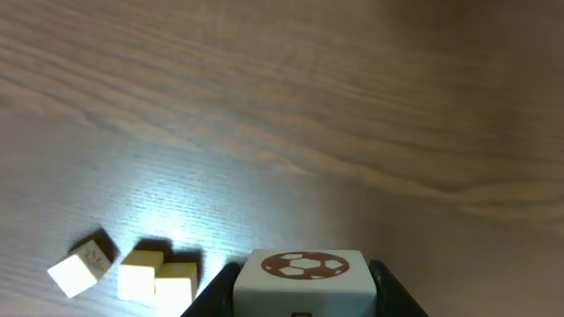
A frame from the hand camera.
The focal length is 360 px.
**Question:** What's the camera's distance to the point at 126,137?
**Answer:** About 31.7cm

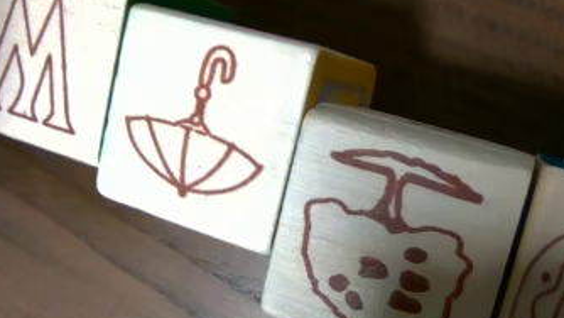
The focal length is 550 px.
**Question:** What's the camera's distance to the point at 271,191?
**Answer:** About 7.6cm

